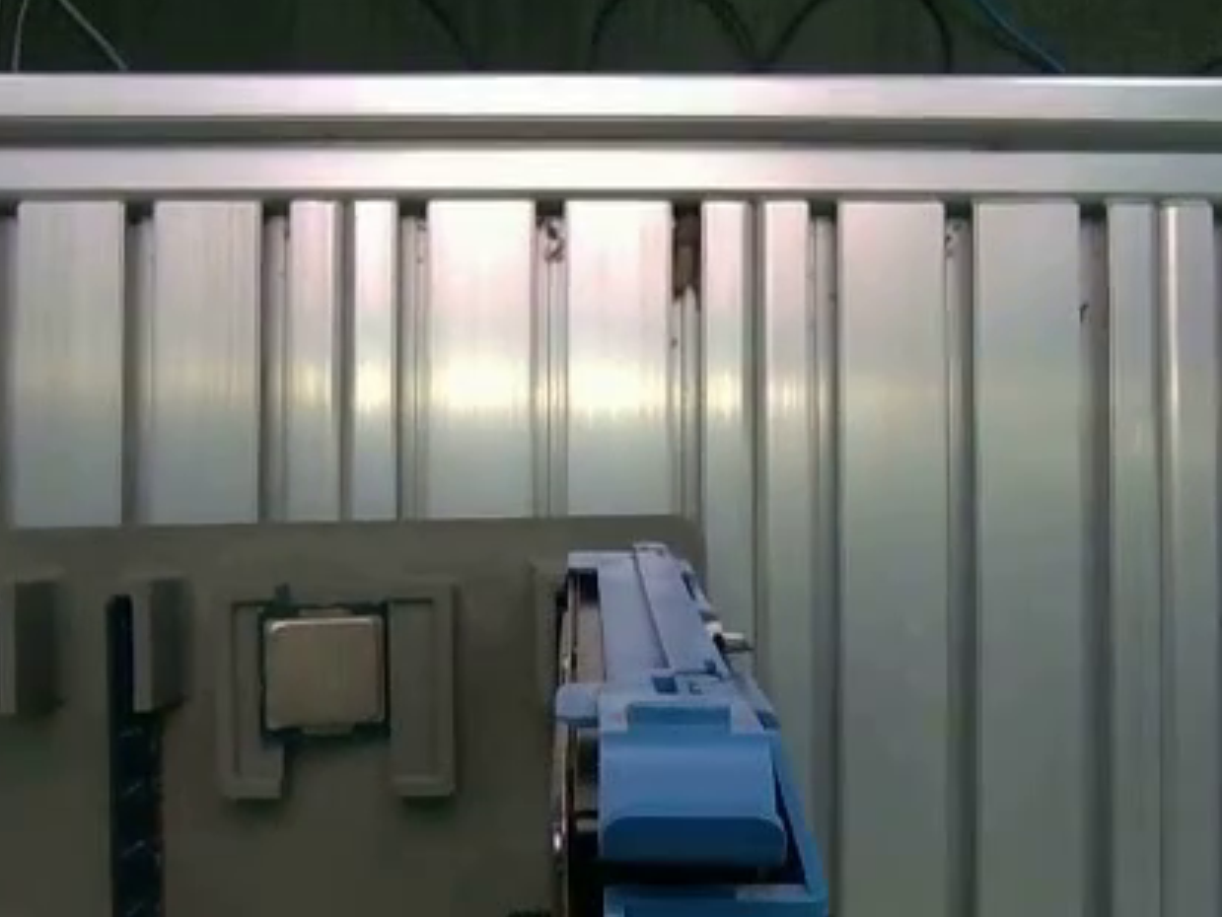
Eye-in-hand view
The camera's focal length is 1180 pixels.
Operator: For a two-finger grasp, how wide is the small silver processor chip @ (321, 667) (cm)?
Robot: 3.2
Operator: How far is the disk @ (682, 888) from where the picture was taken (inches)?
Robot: 4.5
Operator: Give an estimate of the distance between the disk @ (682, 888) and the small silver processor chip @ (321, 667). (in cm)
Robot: 22.2
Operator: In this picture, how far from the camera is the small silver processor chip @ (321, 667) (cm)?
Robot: 32.1
